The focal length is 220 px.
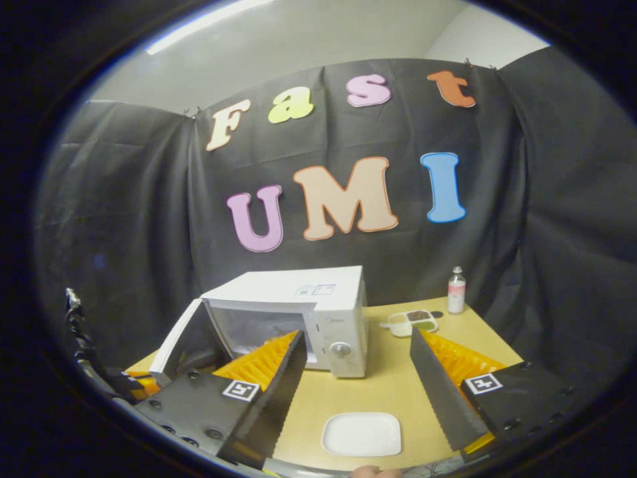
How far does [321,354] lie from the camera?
44.3cm

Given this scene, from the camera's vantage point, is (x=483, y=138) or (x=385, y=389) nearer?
(x=385, y=389)

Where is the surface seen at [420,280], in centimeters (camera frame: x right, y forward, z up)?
(39.3, 74.7, -18.5)

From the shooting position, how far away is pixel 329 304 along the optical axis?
0.393 metres

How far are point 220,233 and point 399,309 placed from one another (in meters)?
0.875

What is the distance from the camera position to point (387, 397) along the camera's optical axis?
12.43 inches

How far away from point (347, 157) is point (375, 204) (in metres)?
0.232

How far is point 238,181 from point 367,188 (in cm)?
57.2

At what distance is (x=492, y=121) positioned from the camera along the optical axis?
0.534 metres

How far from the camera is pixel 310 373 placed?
1.460 ft

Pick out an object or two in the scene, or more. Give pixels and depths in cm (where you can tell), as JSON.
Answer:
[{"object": "microwave", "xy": [326, 312], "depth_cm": 38.3}, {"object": "white square plate", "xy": [361, 433]}, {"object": "small food tray", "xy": [411, 322], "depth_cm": 57.7}, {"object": "small bottle", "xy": [455, 290], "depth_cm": 57.1}]

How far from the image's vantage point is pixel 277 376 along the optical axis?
0.086 m

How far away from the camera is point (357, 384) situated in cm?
38.2

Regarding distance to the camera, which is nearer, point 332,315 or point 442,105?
point 332,315

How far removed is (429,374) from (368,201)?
2.355 feet

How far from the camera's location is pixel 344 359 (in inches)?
15.30

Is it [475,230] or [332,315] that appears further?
[475,230]

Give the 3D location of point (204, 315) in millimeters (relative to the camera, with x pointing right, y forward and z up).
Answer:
(-312, 472, -221)
